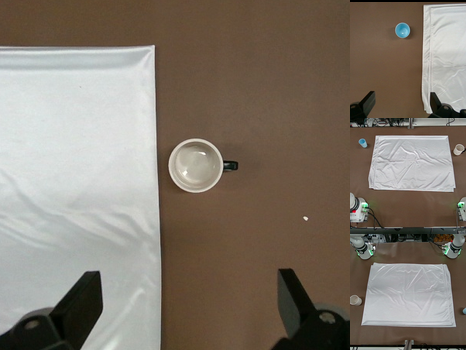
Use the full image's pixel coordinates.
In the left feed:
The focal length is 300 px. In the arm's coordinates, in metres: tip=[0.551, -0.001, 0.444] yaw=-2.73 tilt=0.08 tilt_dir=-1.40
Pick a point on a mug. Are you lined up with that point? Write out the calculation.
Mug: pixel (195, 165)
Going straight down, the gripper lands at: (198, 190)
Error right in the picture: about -0.006 m
Error up in the picture: about 0.042 m
Picture right, in the arm's axes = (cos(yaw), sin(yaw)) = (cos(-2.73), sin(-2.73)) = (-0.916, -0.400)
Picture up, in the arm's axes = (-sin(yaw), cos(yaw)) = (0.400, -0.916)
Move = error right * picture right + error up * picture up = -0.006 * (-0.916, -0.400) + 0.042 * (0.400, -0.916) = (0.022, -0.036) m
New position = tip + move = (0.551, -0.001) + (0.022, -0.036) = (0.573, -0.037) m
Length of the move = sqrt(0.022^2 + (-0.036)^2) = 0.042 m
Lined up (within 0.02 m)? 0.042 >= 0.02, so no
